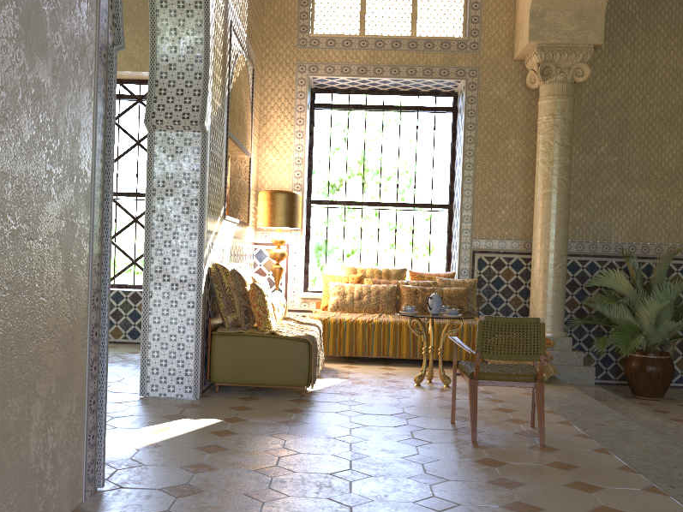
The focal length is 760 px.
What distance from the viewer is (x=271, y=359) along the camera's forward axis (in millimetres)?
9079

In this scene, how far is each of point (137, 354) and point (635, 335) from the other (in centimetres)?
783

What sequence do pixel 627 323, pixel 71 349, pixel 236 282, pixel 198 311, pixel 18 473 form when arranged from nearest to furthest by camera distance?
pixel 18 473 → pixel 71 349 → pixel 198 311 → pixel 236 282 → pixel 627 323

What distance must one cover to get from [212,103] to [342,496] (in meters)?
5.35

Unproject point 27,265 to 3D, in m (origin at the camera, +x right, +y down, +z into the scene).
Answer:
(-1.68, 0.05, 4.00)

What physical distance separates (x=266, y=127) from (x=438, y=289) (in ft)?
13.9

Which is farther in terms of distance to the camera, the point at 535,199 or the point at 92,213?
the point at 535,199

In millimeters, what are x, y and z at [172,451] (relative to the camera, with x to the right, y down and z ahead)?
(-1436, 1665, 6361)

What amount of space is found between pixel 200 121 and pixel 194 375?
9.55ft

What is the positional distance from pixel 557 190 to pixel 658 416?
429 centimetres

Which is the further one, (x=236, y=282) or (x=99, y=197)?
(x=236, y=282)

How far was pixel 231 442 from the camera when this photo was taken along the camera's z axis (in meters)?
6.78

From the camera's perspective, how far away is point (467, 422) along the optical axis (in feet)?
26.5

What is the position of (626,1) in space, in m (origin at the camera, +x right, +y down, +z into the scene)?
(5.00, -4.48, 13.68)

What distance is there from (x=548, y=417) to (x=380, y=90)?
8.04 meters

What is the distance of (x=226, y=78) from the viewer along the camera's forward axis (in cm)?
1006

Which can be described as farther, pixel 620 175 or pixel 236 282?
pixel 620 175

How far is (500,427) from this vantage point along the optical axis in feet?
26.0

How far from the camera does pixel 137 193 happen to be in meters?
14.4

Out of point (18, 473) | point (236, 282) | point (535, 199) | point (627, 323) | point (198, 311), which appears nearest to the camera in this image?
point (18, 473)

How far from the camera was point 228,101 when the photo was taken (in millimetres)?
10227

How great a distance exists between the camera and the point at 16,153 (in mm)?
3831

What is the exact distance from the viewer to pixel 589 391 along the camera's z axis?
11.7 meters
